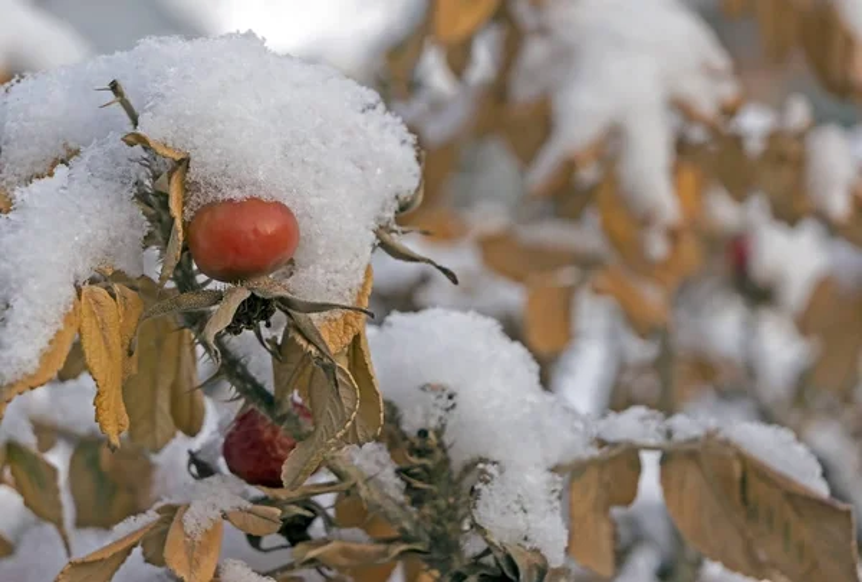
> The yellow leaf @ <104, 358>: how long?
I'd put the yellow leaf @ <104, 358> at 3.0 centimeters.
> how far is the yellow leaf @ <104, 358> from the dark red berry @ <259, 447> in real life
~6.8 centimeters
> What's the distance to the yellow leaf @ <104, 358> from the camera position?
I'd estimate 30.5 centimeters.
